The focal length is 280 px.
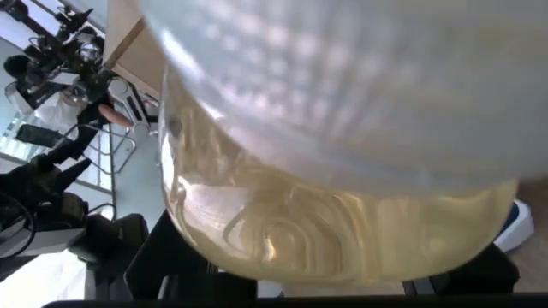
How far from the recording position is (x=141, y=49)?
2.060ft

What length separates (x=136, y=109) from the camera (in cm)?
181.9

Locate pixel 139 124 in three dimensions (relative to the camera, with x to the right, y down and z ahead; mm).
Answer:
(-914, -191, 1884)

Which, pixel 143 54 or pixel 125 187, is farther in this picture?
pixel 125 187

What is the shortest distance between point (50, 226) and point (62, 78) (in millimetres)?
1168

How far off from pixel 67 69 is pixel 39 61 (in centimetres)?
13.3

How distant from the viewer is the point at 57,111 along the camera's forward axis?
7.963 feet

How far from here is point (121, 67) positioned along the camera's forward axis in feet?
2.081

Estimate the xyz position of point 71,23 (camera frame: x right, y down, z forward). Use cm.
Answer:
(-129.1, -82.4, 175.8)

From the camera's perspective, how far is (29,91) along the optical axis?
4.443 ft

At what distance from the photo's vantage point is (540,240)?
245mm

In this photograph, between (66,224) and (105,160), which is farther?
(105,160)

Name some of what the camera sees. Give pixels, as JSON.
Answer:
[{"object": "bottle", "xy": [343, 146]}]

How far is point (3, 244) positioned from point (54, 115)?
2.536 meters

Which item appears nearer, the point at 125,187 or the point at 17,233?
the point at 17,233

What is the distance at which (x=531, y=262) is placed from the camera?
0.242 m

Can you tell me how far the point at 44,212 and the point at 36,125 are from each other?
283.9 cm

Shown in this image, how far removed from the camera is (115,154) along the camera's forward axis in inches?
124.63
